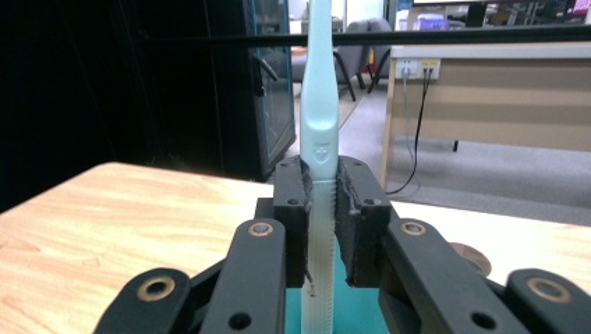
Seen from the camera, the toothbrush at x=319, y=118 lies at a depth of 0.091 m.
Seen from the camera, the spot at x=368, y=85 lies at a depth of 3.671 m.
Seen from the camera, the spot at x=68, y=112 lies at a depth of 1.080 m.
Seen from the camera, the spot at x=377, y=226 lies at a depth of 0.076 m.
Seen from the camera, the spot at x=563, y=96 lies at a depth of 1.109 m.
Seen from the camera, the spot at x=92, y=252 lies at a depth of 0.321 m.
